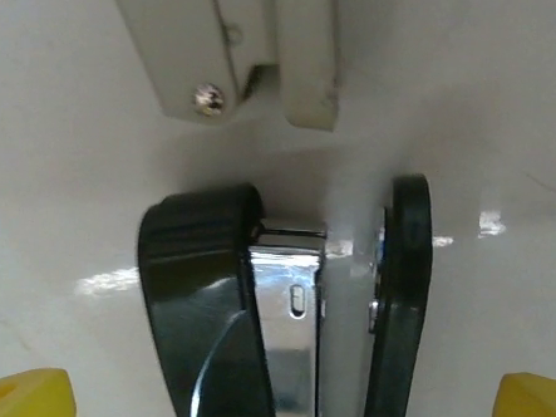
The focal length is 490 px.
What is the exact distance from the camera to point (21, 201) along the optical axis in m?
0.13

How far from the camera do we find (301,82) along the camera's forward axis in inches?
3.32

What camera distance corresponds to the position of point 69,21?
0.365 ft

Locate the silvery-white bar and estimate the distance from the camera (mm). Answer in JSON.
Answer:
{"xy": [244, 6], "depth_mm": 84}

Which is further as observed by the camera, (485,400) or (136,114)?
(485,400)

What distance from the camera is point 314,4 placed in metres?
0.08

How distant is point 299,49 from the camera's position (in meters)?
0.08

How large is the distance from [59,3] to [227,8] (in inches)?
1.91

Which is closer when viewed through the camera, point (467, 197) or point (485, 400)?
point (467, 197)

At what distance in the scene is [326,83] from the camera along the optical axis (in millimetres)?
84

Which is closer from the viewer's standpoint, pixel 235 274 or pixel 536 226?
pixel 235 274

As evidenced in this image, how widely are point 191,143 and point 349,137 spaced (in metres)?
0.04

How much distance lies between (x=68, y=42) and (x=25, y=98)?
0.73 inches

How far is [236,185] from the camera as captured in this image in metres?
0.11

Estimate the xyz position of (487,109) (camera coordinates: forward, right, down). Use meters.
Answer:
(0.111, 0.047, -0.022)

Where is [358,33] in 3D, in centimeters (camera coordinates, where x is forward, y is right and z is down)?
(10.7, 1.7, -3.8)

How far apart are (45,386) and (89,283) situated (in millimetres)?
58

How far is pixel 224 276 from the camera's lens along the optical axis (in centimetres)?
10.1
